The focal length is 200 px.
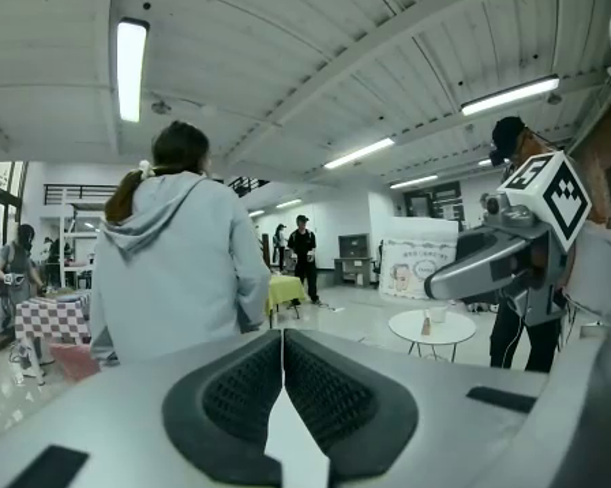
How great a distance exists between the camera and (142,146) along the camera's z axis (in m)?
2.599

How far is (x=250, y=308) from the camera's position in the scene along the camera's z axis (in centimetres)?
60.2

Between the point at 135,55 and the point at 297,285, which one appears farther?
the point at 297,285

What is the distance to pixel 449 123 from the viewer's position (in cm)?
274.6

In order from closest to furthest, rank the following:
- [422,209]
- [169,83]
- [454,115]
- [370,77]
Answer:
[169,83], [370,77], [454,115], [422,209]

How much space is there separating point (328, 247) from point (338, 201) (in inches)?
53.53

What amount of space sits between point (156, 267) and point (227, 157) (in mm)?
3739

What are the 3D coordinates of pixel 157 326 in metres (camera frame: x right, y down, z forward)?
(-0.370, 0.220, 0.436)

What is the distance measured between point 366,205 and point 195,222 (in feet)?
17.067

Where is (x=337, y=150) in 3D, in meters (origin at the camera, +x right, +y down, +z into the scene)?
(0.673, -1.866, 3.927)

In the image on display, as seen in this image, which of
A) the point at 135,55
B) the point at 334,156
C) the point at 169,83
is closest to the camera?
the point at 135,55

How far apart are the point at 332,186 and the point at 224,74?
4127 mm

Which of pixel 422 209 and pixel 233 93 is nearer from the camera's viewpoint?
pixel 233 93

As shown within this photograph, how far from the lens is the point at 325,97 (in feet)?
7.413

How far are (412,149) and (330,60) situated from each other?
122.08 inches

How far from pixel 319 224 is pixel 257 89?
433.2cm

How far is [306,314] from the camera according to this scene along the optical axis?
351.9 centimetres

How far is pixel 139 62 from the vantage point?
2.864 ft

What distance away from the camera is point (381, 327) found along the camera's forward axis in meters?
2.796

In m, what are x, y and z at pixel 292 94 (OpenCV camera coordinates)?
(-0.118, -1.790, 2.130)

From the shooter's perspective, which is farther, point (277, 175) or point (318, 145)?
point (277, 175)

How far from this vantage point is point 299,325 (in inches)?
120.07

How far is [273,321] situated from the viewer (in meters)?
3.162
